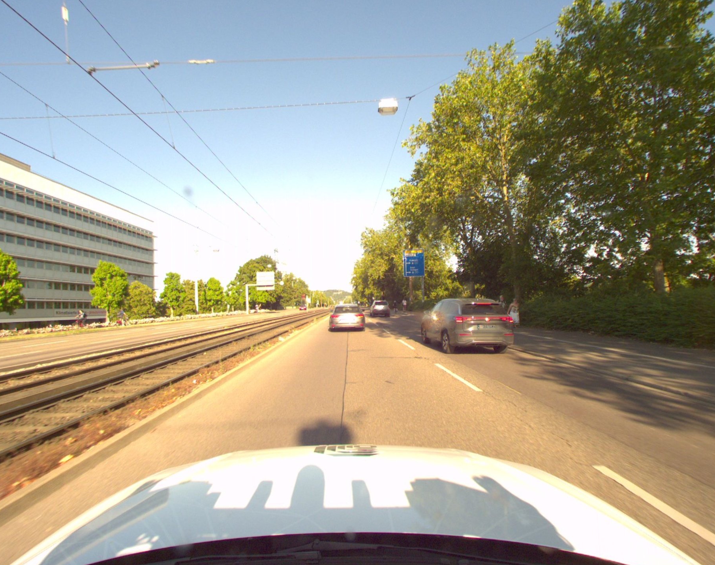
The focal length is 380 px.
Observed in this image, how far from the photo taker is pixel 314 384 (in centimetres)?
694

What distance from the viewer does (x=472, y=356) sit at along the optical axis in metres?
10.8

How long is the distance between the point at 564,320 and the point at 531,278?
5888 millimetres

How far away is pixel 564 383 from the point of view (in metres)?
7.17

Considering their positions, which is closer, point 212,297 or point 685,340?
point 685,340

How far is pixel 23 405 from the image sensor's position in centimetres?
589

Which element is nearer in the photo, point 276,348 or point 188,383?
point 188,383

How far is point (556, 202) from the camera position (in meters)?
16.5

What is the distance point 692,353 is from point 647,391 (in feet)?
15.3

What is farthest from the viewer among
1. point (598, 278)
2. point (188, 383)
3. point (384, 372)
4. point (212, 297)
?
point (212, 297)

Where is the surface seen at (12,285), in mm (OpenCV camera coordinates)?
(-27571, 251, 29368)

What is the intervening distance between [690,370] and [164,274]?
55785 millimetres

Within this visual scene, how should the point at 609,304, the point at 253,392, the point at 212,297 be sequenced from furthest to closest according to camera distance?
the point at 212,297
the point at 609,304
the point at 253,392

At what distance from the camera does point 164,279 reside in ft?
173

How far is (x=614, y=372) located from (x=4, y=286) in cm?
3893

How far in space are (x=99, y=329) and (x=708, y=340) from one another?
37968mm

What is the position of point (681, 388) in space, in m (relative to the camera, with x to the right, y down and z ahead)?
(5.36, 1.75, 6.53)

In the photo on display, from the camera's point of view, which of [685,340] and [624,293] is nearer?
[685,340]

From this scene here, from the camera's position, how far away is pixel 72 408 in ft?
20.5

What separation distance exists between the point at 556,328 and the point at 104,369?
57.7 feet

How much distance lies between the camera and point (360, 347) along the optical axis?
41.5ft

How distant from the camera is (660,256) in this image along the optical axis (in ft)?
54.6

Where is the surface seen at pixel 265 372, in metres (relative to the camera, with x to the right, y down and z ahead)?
(-2.00, 1.94, 8.15)
